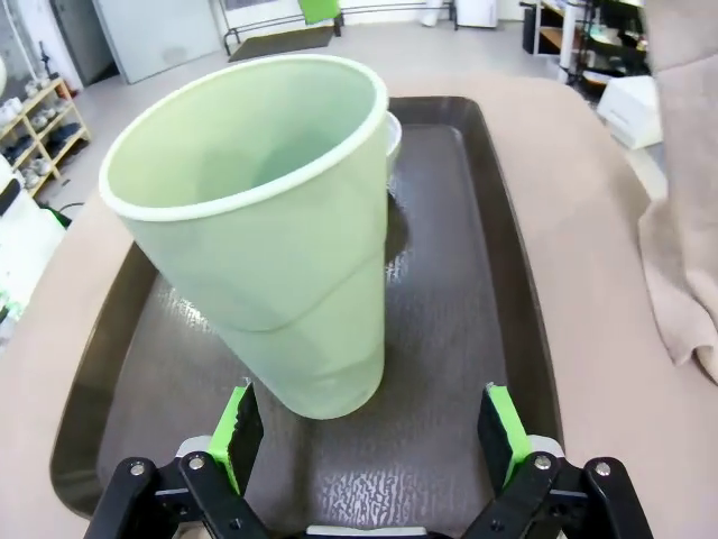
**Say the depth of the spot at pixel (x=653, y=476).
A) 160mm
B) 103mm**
A

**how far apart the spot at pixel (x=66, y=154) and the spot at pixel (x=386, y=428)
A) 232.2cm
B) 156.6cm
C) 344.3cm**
C

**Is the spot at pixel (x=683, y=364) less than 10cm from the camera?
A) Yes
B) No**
B

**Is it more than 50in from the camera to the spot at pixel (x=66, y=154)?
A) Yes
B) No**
A

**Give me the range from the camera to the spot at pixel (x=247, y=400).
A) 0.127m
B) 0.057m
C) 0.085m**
A

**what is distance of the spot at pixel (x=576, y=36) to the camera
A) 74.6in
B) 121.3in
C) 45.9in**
A

